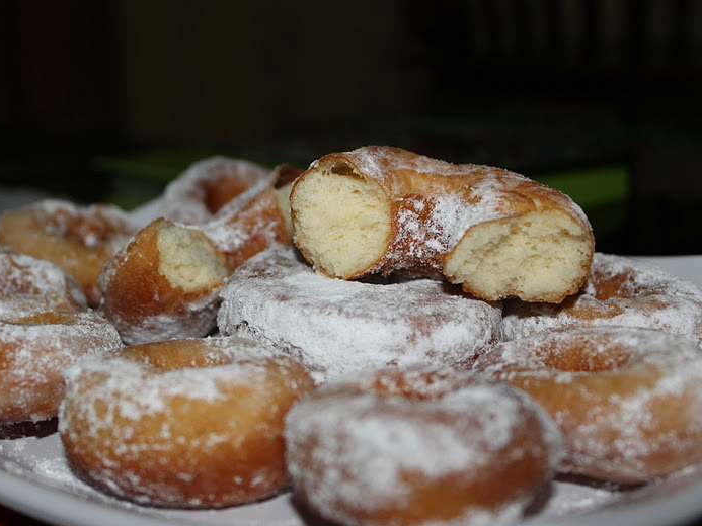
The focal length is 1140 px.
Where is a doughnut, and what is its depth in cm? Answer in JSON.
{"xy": [440, 225], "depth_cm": 30.8}
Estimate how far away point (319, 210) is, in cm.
32.2
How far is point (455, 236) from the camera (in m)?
0.303
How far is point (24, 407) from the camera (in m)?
0.284
